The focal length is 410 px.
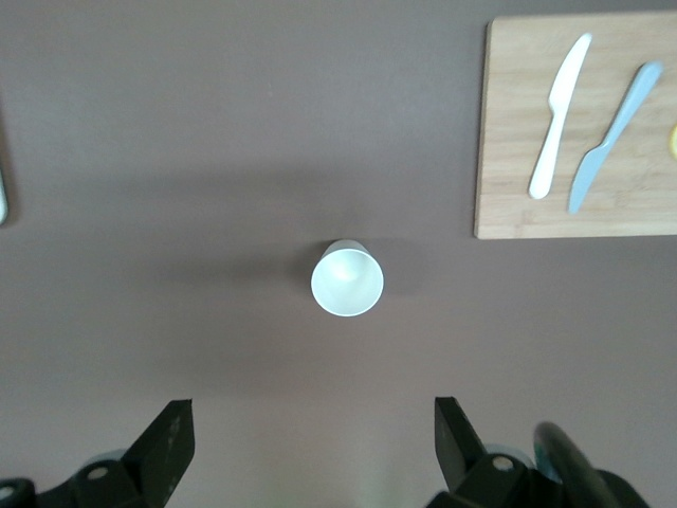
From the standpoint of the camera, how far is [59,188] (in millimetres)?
484

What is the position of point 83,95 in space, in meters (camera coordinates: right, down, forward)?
(-0.289, -0.179, 0.454)

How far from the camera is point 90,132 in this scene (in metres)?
0.466

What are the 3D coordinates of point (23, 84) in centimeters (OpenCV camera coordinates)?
(-35.2, -19.1, 45.1)

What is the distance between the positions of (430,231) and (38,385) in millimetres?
569

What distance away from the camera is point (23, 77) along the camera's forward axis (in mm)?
449

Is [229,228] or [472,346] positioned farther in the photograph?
[472,346]

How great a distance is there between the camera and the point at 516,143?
463 millimetres

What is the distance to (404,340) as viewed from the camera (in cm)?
54.4

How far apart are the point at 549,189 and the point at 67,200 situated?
574 millimetres

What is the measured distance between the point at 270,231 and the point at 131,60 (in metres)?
0.240

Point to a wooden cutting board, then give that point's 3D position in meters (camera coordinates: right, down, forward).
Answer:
[508,126], at (0.188, -0.145, 0.458)

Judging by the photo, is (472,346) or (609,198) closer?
(609,198)

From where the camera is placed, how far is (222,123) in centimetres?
46.4

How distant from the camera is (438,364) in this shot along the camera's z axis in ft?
1.818

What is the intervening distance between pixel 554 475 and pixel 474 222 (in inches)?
16.57

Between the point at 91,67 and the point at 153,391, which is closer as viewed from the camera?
the point at 91,67

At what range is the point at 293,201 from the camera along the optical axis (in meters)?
0.491
